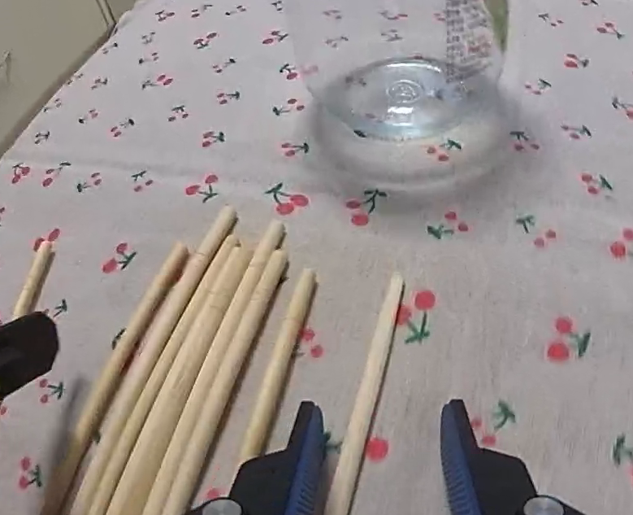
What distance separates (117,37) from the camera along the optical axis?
31.0 centimetres

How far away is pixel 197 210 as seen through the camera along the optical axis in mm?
189

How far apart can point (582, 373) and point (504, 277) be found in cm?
3.9

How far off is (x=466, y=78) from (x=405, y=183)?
0.150 feet

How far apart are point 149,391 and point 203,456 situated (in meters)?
0.029

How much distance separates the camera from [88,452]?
0.454ft

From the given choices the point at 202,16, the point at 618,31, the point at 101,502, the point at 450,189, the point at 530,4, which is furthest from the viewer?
the point at 202,16

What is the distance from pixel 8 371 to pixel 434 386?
11.8 cm

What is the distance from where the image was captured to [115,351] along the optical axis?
15.6 centimetres

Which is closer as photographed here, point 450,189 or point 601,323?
point 601,323

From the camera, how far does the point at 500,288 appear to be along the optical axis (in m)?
0.145

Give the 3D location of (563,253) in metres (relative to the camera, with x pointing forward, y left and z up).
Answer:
(0.148, -0.079, 0.002)

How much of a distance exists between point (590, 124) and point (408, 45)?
0.286 ft

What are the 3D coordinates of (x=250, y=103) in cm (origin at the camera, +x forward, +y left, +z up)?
(22.7, 3.2, 7.2)

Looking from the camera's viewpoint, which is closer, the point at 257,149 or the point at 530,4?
the point at 257,149

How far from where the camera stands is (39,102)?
1.108 metres

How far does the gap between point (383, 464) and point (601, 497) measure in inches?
2.31

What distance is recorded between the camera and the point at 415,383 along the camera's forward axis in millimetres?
133

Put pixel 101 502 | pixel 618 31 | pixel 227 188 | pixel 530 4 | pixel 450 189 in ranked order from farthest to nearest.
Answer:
pixel 530 4 > pixel 618 31 > pixel 227 188 > pixel 450 189 > pixel 101 502

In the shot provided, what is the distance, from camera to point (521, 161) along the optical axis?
175 mm

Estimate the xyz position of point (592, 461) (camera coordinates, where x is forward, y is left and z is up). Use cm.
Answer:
(10.8, -7.1, -5.3)

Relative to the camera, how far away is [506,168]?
174 mm

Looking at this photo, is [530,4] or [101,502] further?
[530,4]
